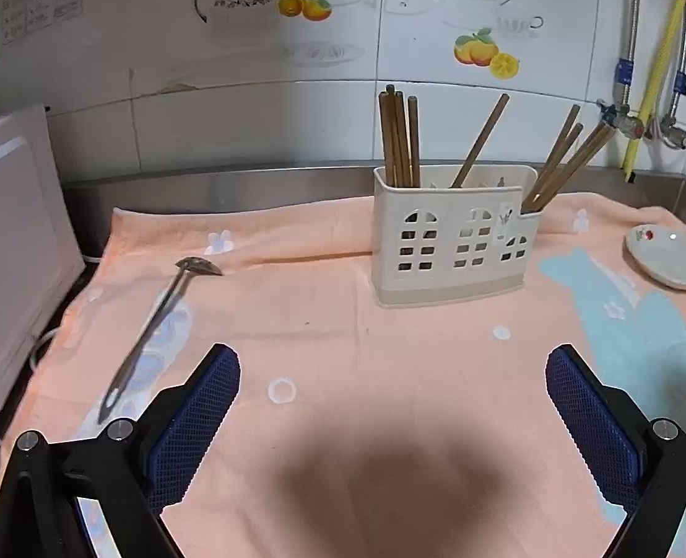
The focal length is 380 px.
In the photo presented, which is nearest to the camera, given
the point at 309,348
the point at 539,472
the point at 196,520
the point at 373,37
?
the point at 196,520

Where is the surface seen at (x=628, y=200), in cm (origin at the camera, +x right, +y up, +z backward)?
(50.0, 12.9, -52.6)

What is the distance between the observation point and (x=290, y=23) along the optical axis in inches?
14.90

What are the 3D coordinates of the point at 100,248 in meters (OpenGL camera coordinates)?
(-0.371, 0.035, -0.495)

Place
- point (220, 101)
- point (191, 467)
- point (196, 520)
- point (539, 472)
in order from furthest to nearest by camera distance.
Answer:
1. point (220, 101)
2. point (539, 472)
3. point (196, 520)
4. point (191, 467)

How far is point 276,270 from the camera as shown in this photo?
47.4cm

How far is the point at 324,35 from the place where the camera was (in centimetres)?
39.2

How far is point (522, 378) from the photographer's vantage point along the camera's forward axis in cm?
32.9

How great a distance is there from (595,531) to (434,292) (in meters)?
0.30

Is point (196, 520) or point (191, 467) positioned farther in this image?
point (196, 520)

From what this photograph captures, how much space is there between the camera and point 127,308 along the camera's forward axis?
0.38 meters

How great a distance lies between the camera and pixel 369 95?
17.35 inches

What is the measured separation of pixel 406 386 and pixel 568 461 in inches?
6.27

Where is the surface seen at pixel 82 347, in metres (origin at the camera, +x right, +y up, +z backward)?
(-0.288, -0.081, -0.343)

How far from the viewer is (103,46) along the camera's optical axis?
1.178 ft

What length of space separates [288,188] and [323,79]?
0.14m

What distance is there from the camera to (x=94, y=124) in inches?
16.53

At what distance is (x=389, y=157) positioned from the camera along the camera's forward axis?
1.035ft

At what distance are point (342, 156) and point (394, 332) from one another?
24.3 centimetres

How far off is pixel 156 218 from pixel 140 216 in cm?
2.5

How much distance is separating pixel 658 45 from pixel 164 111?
0.78 meters

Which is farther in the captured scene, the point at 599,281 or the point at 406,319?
the point at 599,281

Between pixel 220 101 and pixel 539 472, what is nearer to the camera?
pixel 539 472
